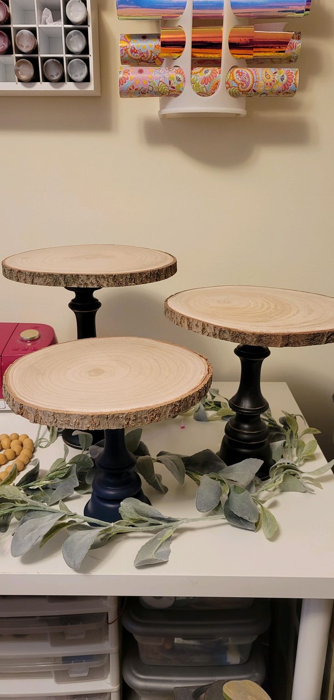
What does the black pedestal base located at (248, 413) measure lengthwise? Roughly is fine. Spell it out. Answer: twenty centimetres
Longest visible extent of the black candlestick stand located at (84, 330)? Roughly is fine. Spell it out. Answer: twenty-six centimetres
